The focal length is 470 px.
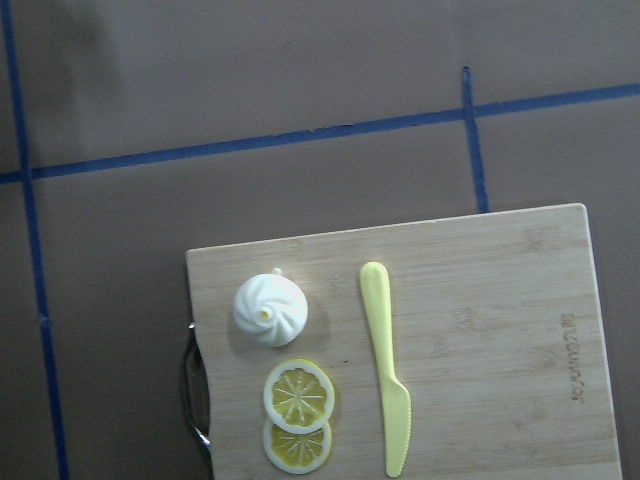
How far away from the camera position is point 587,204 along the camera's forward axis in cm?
38.3

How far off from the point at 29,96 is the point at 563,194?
48.1 cm

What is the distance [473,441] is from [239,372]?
0.656 ft

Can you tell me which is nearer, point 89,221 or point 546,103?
point 546,103

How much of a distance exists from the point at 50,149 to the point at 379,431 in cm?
38.4

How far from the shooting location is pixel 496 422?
377mm

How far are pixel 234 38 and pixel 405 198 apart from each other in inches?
8.13

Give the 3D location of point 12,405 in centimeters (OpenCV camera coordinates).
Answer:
(-28.3, 15.0, 42.5)

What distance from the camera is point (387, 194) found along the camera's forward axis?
1.307 feet

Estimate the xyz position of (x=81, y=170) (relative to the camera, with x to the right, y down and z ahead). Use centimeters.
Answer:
(-21.7, -6.6, 42.2)

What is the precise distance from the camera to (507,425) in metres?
0.376

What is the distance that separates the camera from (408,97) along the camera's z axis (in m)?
0.398

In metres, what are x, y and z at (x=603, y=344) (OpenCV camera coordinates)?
(0.226, 0.081, 0.370)

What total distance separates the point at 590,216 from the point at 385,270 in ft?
0.575

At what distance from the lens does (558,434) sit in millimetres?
373

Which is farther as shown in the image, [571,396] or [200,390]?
[200,390]

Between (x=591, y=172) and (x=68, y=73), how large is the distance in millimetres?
466

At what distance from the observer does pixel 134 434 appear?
414 mm

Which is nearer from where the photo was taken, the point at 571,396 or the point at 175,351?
the point at 571,396

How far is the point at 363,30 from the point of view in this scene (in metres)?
0.401

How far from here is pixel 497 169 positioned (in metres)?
0.390
